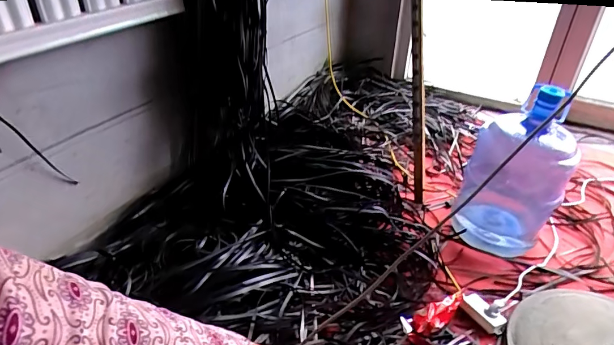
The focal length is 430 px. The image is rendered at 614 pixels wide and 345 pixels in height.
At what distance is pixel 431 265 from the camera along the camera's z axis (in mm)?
1168

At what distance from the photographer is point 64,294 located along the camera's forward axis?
0.174 m

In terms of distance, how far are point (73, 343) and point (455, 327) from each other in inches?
40.41

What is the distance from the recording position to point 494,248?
127.7cm

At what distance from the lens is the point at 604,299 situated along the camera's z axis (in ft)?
3.686

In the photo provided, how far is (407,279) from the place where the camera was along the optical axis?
114.6 centimetres

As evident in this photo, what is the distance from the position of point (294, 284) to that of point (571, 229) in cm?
94.9

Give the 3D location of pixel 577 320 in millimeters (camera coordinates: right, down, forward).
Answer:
(638, 351, 1007)

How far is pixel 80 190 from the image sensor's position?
1105mm

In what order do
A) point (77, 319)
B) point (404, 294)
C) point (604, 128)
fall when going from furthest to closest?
point (604, 128)
point (404, 294)
point (77, 319)

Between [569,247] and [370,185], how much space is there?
2.084 feet

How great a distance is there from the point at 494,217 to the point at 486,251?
117 millimetres

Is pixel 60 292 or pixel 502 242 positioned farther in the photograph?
pixel 502 242

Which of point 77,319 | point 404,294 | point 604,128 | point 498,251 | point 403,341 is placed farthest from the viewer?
point 604,128

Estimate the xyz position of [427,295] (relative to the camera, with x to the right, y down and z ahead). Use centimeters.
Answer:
(32.0, 32.6, 113.0)

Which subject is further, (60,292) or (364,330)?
(364,330)

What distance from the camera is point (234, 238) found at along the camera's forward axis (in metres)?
1.126

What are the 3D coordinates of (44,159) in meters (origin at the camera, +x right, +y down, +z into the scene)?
(-0.616, -0.030, 1.002)

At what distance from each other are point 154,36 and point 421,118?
835 mm

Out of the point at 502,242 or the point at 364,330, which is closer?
the point at 364,330

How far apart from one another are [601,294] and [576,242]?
23.4cm

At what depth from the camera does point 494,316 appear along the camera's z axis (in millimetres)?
1035

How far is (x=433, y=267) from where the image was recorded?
1169 millimetres
